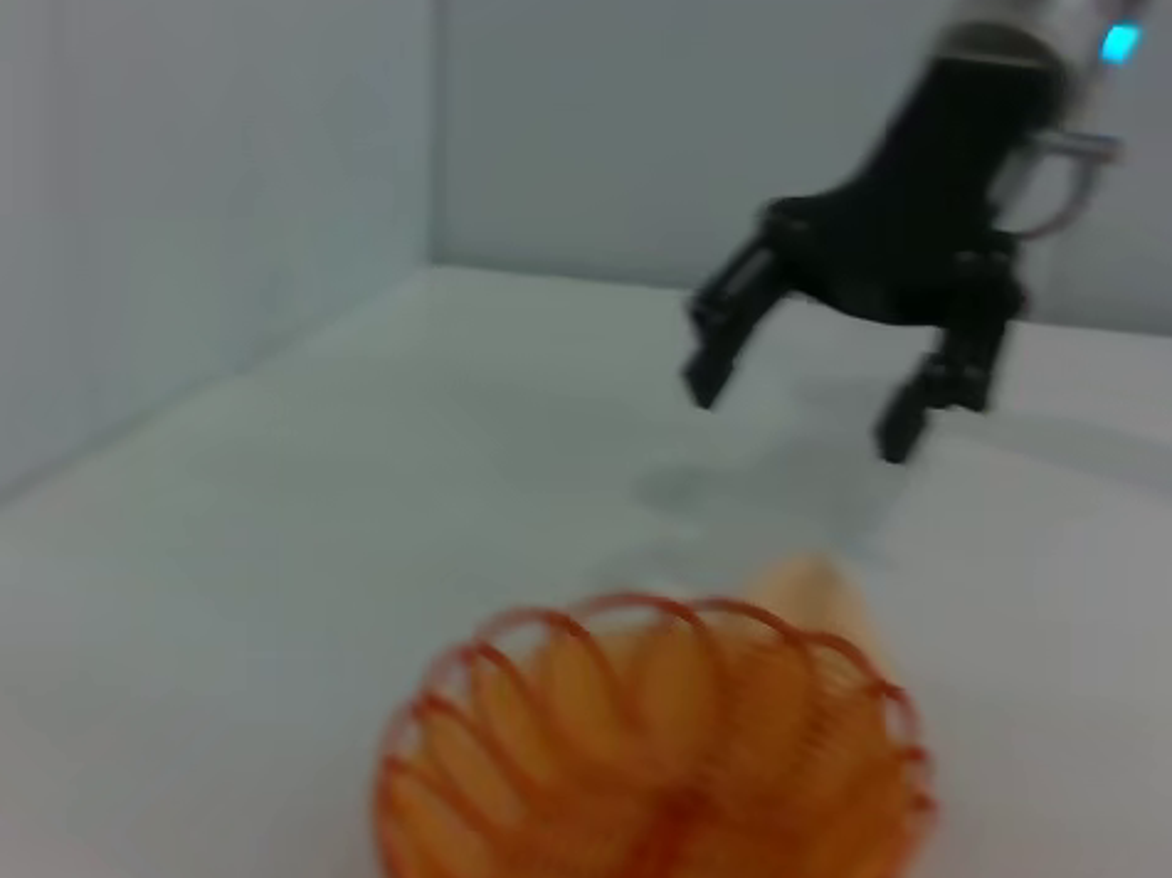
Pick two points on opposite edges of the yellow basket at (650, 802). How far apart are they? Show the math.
Actual size ≈ 14.0 cm
Opposite edges: (382, 870), (928, 781)
Size in the image = √((928 − 382)² + (870 − 781)²) = 553 px
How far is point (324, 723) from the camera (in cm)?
48.1
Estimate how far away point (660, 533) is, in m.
0.613
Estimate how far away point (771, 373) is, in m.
0.798
